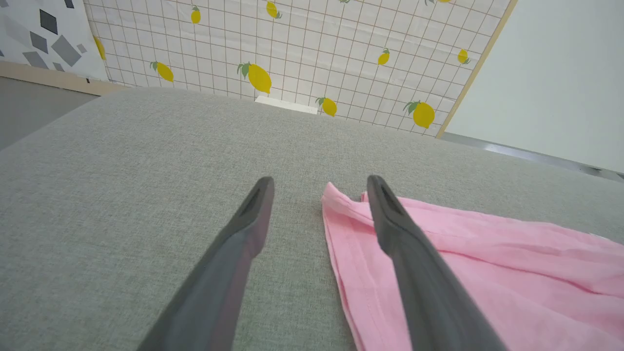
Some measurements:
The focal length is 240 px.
Which is farther from the spot the photo was taken from, pixel (427, 135) or pixel (315, 185)? Reply in plain English. -> I think pixel (427, 135).
Tell me the distance from the viewpoint to pixel (203, 193). In inches, please. Reply in plain English. -> Roughly 7.4 inches.
How far off is pixel (341, 215) from pixel (328, 68)? In inches, please. Reply in plain English. -> 27.1 inches or so.
Can you tell if pixel (86, 159) is closer to the camera than pixel (519, 56)? -> Yes.
How far is pixel (328, 68) from where the picture was taken? In inches, please. Reply in plain English. -> The depth is 30.5 inches.
Let me know the depth of pixel (341, 215). In inches, please. Reply in plain English. -> Approximately 7.4 inches.
